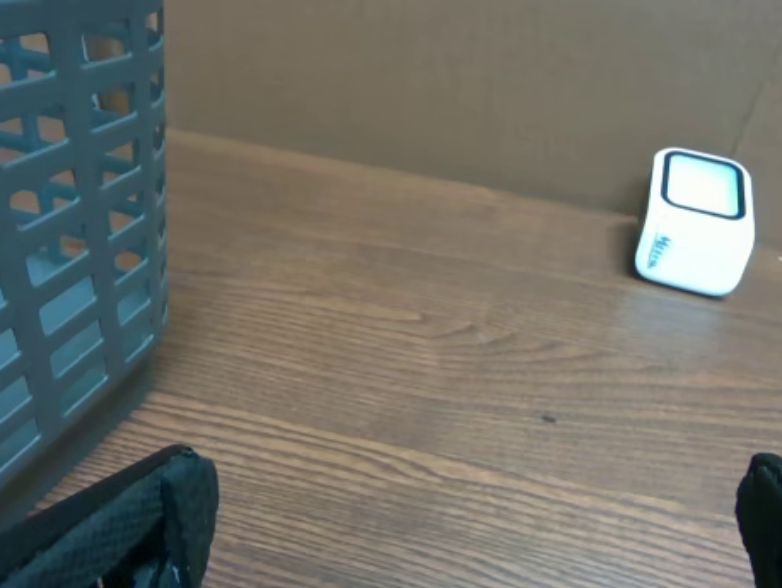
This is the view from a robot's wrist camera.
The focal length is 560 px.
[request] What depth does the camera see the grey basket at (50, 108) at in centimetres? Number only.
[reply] 17.8
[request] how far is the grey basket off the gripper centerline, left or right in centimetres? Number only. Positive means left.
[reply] +13.7
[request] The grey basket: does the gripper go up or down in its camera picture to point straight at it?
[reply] up
